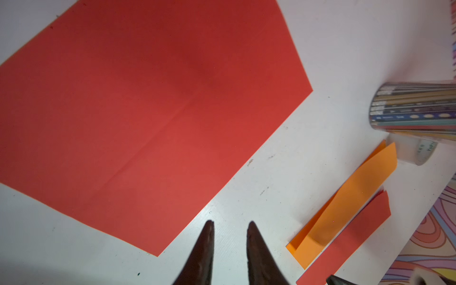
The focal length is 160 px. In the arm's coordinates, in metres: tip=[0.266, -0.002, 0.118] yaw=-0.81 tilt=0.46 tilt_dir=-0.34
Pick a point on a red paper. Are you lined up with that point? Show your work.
Red paper: pixel (148, 92)
Going straight down, the gripper lands at: (192, 163)
Offset right in the picture: about -0.039 m
Offset up in the picture: about 0.075 m
Picture right, in the arm's axes = (cos(yaw), sin(yaw)) = (cos(-0.81), sin(-0.81)) = (0.689, -0.724)
Picture up, in the arm's axes = (-sin(yaw), cos(yaw)) = (0.724, 0.689)
Move = offset right * picture right + offset up * picture up = -0.039 * (0.689, -0.724) + 0.075 * (0.724, 0.689) = (0.027, 0.080) m
Target = tip + move = (0.266, -0.002) + (0.027, 0.080) = (0.293, 0.078) m
Length of the move = sqrt(0.027^2 + 0.080^2) = 0.084 m
Lined up (within 0.02 m)? 0.084 >= 0.02, so no
